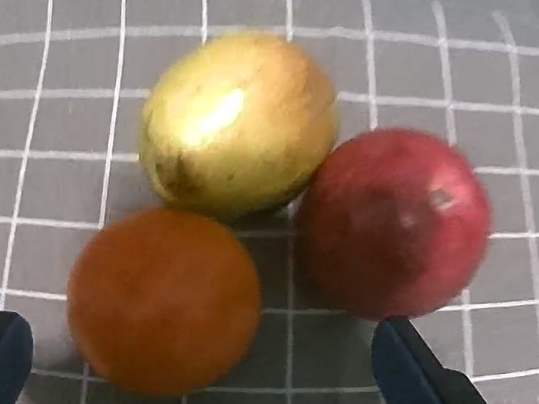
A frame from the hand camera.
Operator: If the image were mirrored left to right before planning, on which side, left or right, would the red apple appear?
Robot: left
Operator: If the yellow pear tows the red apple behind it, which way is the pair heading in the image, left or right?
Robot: left
